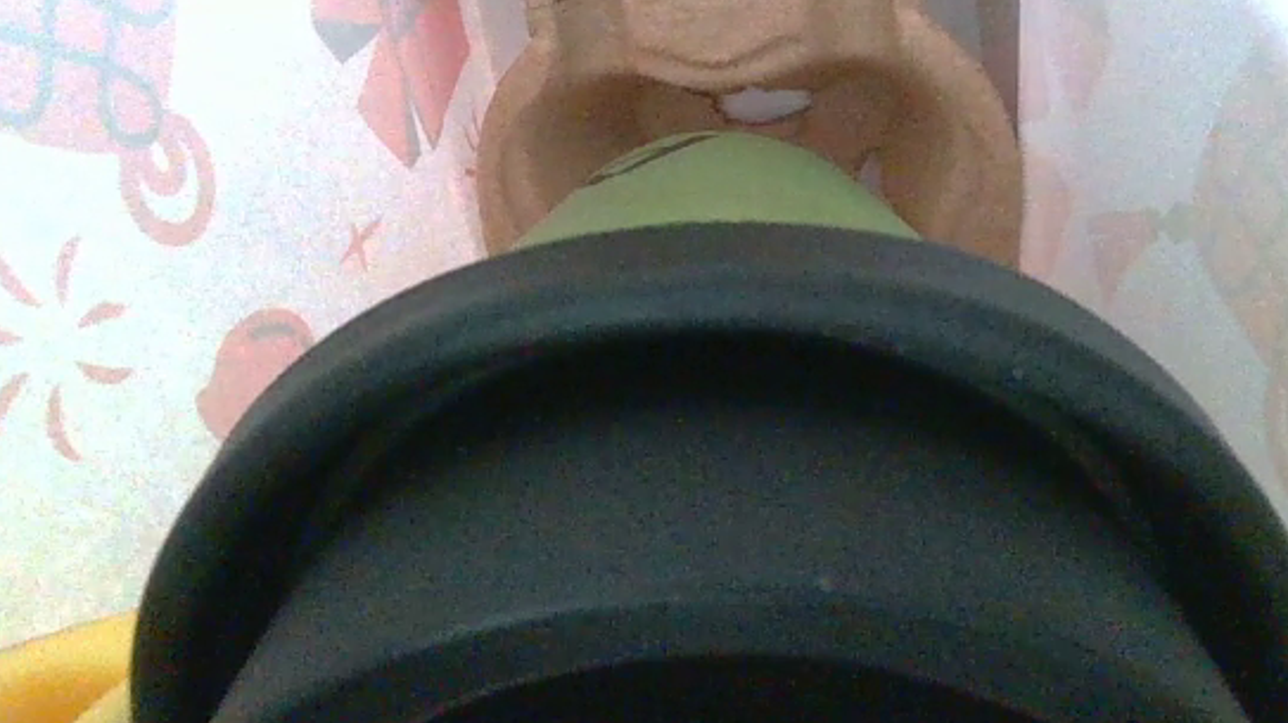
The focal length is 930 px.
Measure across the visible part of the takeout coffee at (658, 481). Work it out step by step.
True size: about 6.5 cm
Opposite edges: (205, 481), (1248, 481)
Size in the image = 1248 - 205 = 1043 px
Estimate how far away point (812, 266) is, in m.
0.053
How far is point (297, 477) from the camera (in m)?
0.058
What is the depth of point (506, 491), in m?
0.051
